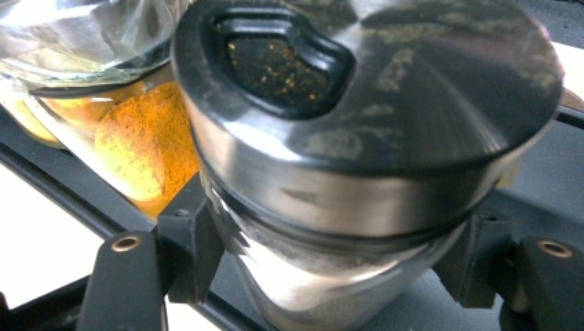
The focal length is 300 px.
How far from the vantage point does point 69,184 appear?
16.6 cm

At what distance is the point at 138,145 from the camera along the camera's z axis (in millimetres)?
111

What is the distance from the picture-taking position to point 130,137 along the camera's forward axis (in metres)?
0.108

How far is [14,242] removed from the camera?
156mm

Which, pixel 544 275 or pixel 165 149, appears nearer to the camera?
pixel 544 275

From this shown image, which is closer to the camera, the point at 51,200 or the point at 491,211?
the point at 491,211

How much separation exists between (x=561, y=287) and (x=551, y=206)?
0.142 meters

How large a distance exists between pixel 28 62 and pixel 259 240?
2.68 inches

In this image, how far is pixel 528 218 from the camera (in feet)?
0.508

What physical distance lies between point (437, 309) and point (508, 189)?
3.76 inches

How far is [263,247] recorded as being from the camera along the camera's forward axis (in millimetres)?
62

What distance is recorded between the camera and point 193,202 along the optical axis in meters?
0.076

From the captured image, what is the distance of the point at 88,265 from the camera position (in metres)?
0.148

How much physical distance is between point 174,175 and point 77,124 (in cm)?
4.2

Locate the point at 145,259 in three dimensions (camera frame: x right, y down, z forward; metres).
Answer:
(-0.029, 0.019, 0.060)

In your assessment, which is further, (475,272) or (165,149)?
(165,149)

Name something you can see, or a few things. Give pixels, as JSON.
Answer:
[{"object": "metal shaker lid", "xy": [365, 138]}]

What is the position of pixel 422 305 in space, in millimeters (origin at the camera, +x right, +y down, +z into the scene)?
(50, 53, 114)
